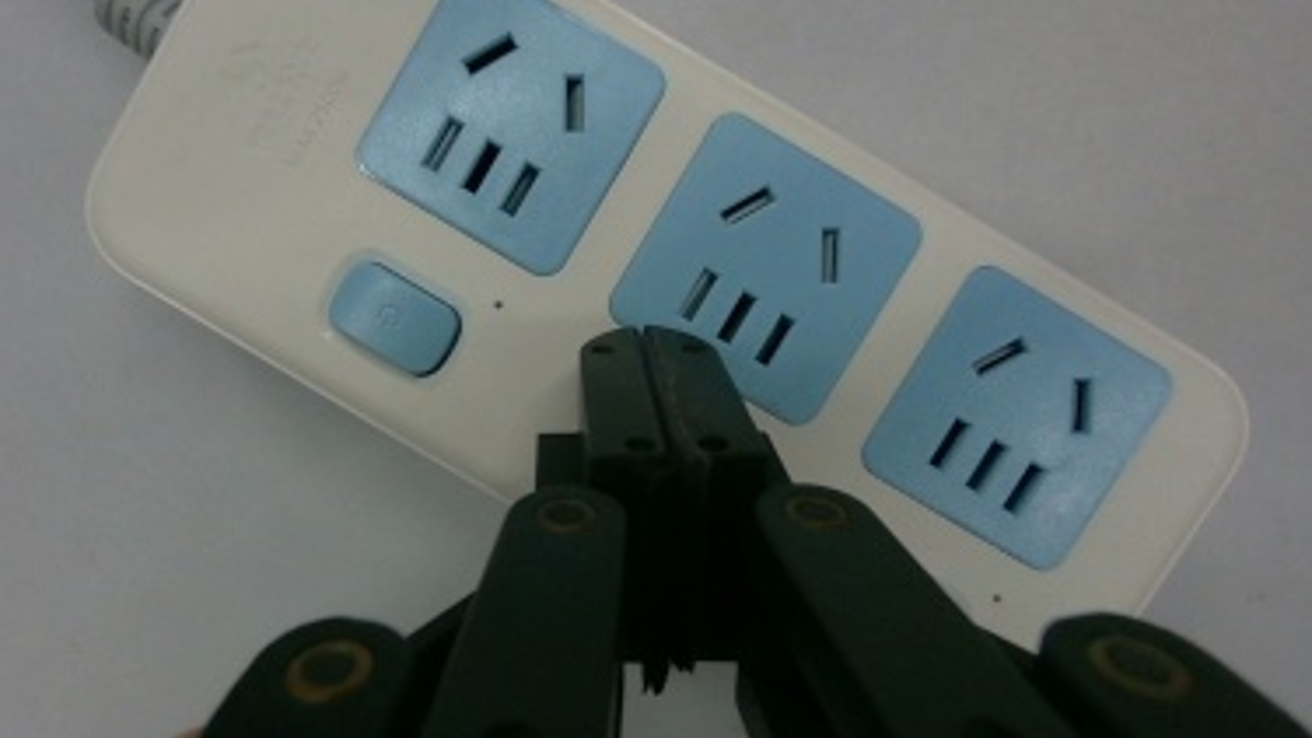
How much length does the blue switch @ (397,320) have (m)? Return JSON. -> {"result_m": 0.018}
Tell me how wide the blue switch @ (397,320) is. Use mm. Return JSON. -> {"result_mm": 11}
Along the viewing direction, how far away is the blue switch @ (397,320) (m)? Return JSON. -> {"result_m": 0.112}
